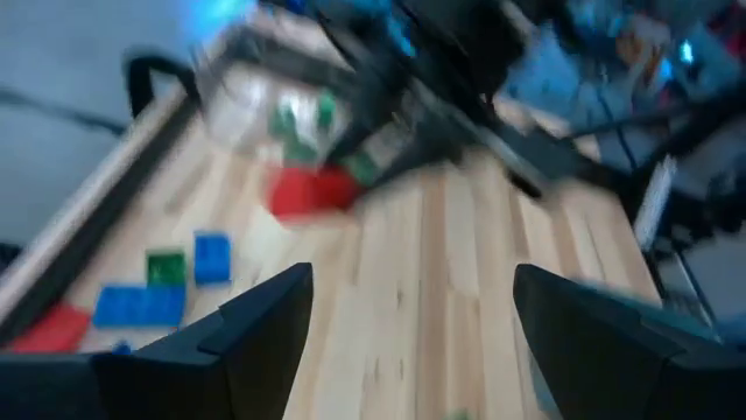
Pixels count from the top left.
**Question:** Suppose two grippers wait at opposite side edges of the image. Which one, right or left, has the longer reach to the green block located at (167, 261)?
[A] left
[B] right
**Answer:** [B]

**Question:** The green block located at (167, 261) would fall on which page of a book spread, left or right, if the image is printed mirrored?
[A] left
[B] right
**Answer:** [B]

